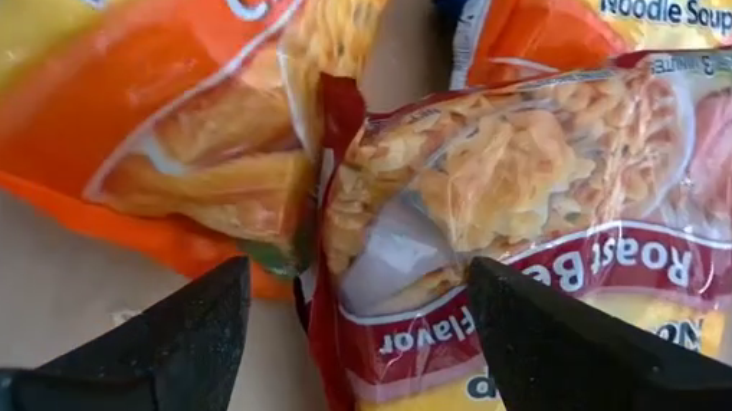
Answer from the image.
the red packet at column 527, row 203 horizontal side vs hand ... right
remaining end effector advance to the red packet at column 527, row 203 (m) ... 0.011
